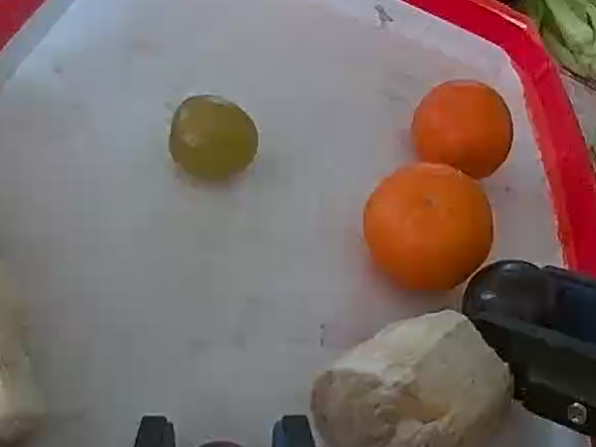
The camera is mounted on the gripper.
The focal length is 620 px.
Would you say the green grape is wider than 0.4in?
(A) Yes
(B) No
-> A
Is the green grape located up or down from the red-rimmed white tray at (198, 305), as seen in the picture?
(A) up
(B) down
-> A
